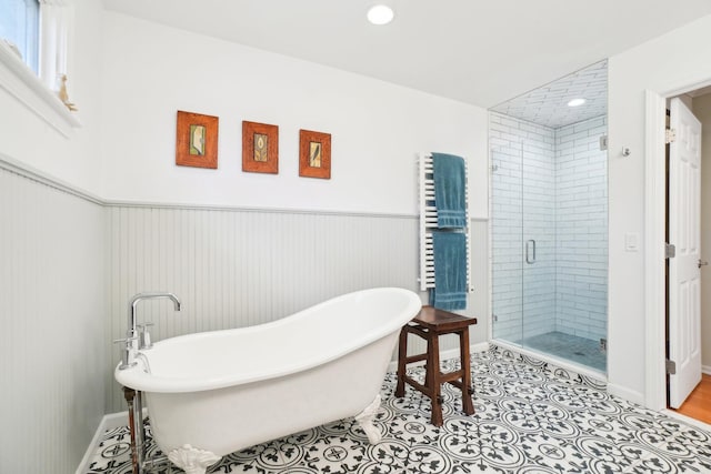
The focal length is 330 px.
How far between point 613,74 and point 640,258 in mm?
1314

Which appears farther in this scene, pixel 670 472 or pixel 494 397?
pixel 494 397

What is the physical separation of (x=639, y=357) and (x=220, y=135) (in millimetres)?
3178

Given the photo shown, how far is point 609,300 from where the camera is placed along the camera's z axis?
2.43 metres

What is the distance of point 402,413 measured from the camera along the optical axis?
2.12 metres

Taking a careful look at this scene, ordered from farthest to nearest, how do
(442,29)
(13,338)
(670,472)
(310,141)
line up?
(310,141) > (442,29) > (670,472) > (13,338)

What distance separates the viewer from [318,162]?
2529mm

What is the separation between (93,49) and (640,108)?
336 cm

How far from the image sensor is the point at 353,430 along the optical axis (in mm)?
1935

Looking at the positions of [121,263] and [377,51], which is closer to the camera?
[121,263]

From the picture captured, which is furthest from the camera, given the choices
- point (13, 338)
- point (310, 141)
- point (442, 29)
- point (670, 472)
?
point (310, 141)

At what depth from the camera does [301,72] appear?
8.19ft

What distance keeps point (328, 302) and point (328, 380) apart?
72 cm

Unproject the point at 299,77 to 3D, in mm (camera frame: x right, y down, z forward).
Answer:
(-419, -1194, 2488)

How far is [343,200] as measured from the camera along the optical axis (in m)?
2.65

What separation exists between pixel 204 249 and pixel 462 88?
8.15 feet

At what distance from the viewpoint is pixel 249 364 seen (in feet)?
6.43

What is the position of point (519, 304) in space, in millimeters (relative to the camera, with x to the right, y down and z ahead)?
(1711, 708, 3480)

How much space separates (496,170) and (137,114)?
3054 millimetres

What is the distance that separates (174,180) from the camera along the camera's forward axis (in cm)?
211

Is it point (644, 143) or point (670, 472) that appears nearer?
point (670, 472)

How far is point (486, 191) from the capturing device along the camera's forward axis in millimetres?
3334

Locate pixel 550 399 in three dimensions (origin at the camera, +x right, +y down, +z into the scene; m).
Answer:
(1.36, 1.13, 2.33)
